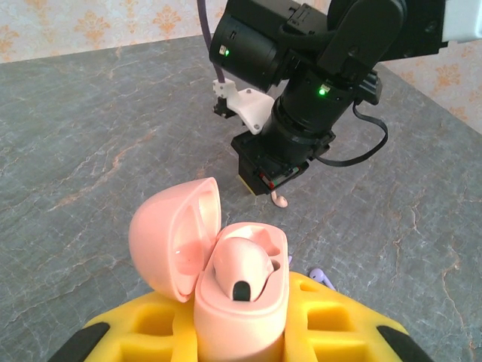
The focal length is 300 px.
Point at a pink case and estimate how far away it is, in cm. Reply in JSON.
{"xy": [175, 235], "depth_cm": 6.7}
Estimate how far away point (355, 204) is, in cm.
42.2
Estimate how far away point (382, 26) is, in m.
0.172
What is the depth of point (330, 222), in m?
0.396
